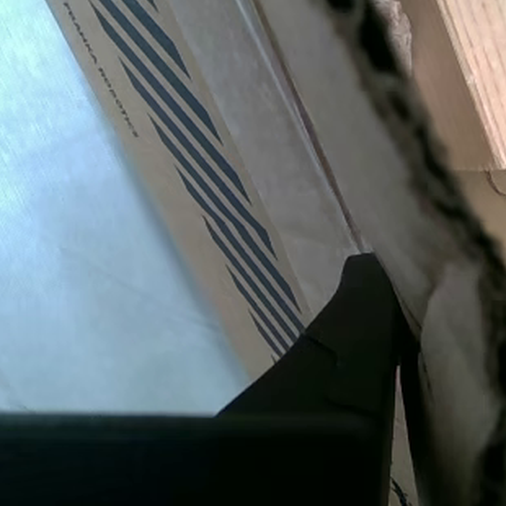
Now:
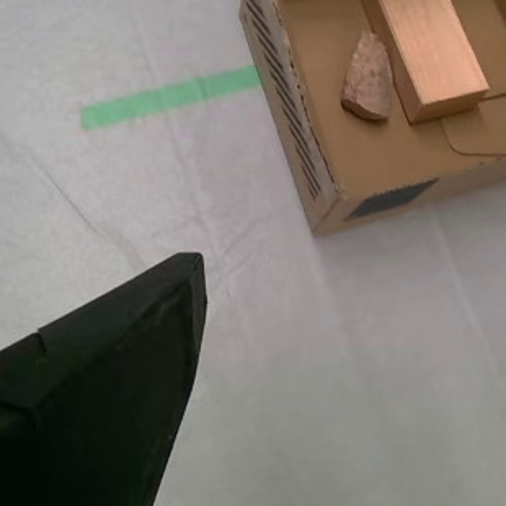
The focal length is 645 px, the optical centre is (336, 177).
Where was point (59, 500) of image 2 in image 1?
on the gripper
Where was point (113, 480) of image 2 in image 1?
on the gripper
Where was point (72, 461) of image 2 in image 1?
on the gripper
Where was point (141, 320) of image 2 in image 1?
on the gripper
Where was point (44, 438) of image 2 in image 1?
on the gripper
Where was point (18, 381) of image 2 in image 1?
on the gripper
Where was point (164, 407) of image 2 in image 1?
on the gripper
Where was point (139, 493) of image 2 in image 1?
on the gripper
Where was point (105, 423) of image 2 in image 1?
on the gripper
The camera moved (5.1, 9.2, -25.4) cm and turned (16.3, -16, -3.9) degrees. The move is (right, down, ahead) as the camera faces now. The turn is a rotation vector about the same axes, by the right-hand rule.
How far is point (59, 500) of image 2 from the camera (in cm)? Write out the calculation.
In image 1: it moves with the camera, so can't triangulate
Depth by eye ≈ 6.1 cm
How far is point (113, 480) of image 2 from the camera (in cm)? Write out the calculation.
In image 1: it moves with the camera, so can't triangulate
Depth by eye ≈ 7.2 cm
